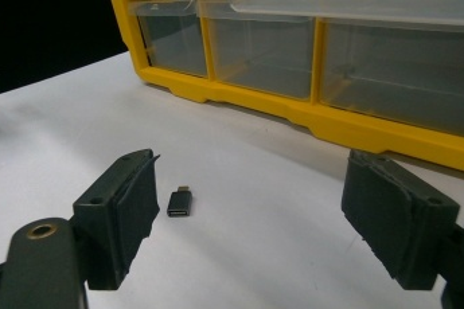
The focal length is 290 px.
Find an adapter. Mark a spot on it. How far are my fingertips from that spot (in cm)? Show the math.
Where the fingertips would meet: pixel (249, 178), depth ≈ 11.2 cm
Adapter: pixel (180, 202), depth ≈ 19.8 cm
Ahead = object depth - fingertip depth = 19.8 - 11.2 = 8.6 cm
Right of the fingertips ≈ -4.0 cm
Down from the fingertips ≈ 2.1 cm
Straight-line distance = √(ahead² + right² + down²) = √(8.6² + (-4.0)² + 2.1²) = 9.7 cm
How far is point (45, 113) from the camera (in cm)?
36.1
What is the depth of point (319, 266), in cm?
15.7
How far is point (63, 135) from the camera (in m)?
0.31
